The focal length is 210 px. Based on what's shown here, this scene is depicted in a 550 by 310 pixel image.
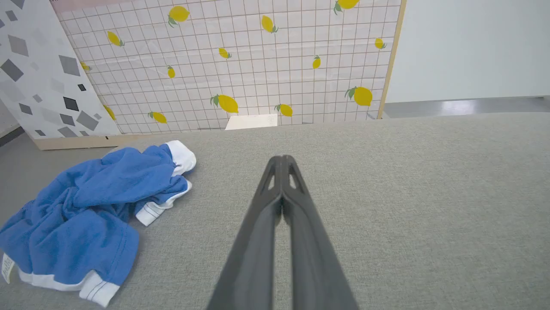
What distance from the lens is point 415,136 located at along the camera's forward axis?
0.360 metres

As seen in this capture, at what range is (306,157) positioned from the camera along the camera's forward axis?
328 mm

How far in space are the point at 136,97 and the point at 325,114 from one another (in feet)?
2.739

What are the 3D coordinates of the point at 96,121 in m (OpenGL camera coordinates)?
(-0.852, 0.121, -0.971)

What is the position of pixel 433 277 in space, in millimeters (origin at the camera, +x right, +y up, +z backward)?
(144, -119, -183)

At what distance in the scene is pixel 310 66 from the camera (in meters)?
0.819

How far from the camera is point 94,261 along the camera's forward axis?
19.1cm

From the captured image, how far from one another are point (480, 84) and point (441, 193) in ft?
3.947

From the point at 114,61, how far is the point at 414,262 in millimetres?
1081

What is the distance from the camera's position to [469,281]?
0.177 meters

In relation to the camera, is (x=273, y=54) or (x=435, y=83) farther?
(x=435, y=83)

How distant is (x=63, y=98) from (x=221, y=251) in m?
1.171

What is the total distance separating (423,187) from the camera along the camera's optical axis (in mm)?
264

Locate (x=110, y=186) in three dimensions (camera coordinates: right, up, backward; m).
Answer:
(-0.179, -0.044, -0.223)

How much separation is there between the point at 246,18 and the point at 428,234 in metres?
0.786

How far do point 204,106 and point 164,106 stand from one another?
0.598 feet

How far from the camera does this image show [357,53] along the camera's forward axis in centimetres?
78.6

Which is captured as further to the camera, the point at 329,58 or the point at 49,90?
the point at 49,90

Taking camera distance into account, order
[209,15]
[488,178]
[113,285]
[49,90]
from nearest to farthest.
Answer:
1. [113,285]
2. [488,178]
3. [209,15]
4. [49,90]

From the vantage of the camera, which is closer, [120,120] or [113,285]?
[113,285]

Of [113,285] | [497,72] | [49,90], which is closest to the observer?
[113,285]

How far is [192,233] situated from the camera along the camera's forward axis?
0.778 feet

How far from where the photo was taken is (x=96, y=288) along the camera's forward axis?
0.599 feet
